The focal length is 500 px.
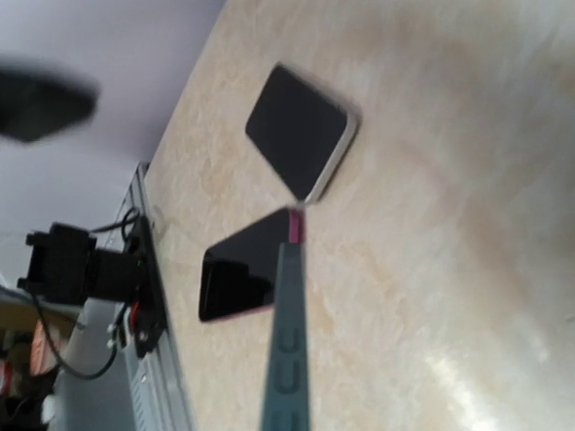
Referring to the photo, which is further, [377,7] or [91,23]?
[91,23]

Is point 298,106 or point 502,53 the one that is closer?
point 502,53

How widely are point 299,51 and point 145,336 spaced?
34.4 cm

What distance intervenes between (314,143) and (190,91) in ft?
1.110

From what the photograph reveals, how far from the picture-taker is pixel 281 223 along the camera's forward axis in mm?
355

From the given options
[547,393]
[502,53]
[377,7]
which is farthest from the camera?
[377,7]

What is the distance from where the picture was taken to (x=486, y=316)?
0.708ft

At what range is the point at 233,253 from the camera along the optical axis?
413mm

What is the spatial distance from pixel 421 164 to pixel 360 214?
0.173ft

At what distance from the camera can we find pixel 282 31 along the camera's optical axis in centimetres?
44.8

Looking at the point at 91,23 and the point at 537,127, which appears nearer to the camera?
the point at 537,127

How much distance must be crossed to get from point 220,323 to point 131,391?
222mm

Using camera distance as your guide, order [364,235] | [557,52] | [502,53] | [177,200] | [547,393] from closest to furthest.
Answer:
[547,393] < [557,52] < [502,53] < [364,235] < [177,200]

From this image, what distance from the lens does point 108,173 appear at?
74.2cm

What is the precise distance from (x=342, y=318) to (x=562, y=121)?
166 millimetres

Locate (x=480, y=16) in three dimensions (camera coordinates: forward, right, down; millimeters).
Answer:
(253, 107, -110)

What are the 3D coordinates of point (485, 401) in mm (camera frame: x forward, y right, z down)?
(206, 89, 83)

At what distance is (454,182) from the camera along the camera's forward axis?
24.8 cm

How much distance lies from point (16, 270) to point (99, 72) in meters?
0.304

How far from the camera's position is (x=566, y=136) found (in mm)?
200

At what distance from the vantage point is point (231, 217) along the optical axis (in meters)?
0.449

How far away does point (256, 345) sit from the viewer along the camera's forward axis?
36.7cm

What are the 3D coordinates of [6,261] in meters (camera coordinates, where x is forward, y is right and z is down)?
(0.471, -0.291, 0.048)
